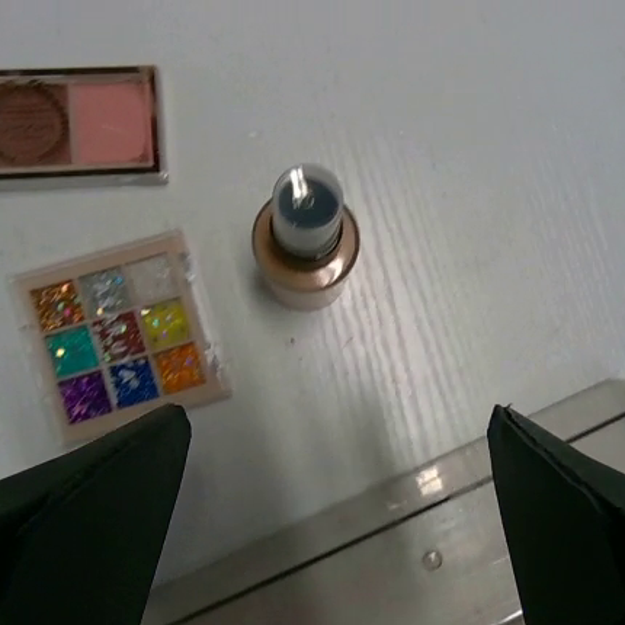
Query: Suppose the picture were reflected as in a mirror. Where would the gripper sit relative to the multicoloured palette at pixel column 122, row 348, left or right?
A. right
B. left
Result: B
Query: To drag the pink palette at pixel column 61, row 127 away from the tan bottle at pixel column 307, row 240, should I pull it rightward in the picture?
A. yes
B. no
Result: B
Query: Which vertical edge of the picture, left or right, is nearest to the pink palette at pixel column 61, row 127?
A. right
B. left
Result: B
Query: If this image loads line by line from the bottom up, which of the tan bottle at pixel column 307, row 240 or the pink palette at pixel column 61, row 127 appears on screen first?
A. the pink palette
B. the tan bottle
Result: B
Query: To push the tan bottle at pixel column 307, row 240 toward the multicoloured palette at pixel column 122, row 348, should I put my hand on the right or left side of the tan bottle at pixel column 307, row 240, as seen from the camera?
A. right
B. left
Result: A
